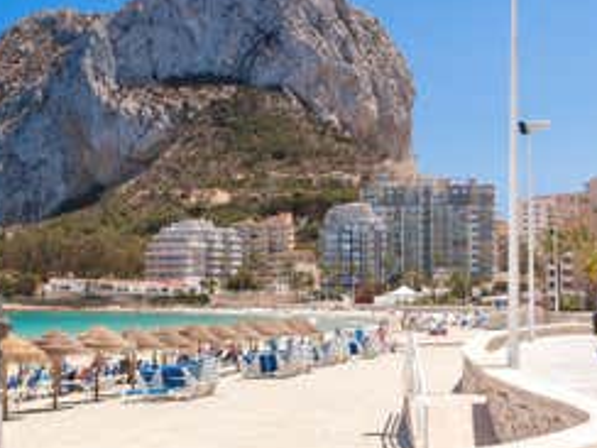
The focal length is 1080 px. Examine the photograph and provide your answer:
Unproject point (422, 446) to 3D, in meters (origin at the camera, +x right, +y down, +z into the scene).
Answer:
(1.28, 2.37, 11.93)

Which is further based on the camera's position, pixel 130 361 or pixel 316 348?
pixel 316 348

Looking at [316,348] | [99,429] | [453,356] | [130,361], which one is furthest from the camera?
[453,356]

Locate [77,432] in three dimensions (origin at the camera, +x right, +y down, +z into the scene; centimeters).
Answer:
(-352, 333, 1699)

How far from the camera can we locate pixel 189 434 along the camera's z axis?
16.5m

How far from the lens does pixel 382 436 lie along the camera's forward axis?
15858 mm

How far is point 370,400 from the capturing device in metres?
21.9

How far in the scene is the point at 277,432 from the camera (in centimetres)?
1668

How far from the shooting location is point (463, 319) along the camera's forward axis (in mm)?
75185

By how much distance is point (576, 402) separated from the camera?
9.88m

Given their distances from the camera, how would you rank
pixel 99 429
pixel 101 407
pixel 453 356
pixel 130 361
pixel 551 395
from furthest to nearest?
pixel 453 356 > pixel 130 361 > pixel 101 407 > pixel 99 429 > pixel 551 395

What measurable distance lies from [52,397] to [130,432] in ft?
21.7

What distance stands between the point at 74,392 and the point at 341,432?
9642mm

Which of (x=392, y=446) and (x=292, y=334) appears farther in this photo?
(x=292, y=334)

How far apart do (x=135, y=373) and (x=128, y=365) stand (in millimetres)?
767

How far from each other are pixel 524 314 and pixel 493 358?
105 feet

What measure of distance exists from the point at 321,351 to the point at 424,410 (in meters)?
20.7

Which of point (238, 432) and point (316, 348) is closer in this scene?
point (238, 432)

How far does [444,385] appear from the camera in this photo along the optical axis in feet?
80.9

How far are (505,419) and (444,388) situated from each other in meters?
11.2

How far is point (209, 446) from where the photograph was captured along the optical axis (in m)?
15.0

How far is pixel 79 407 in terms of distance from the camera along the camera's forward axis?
21.2 metres

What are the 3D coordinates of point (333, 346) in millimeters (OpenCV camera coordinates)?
(1038, 3800, 34310)
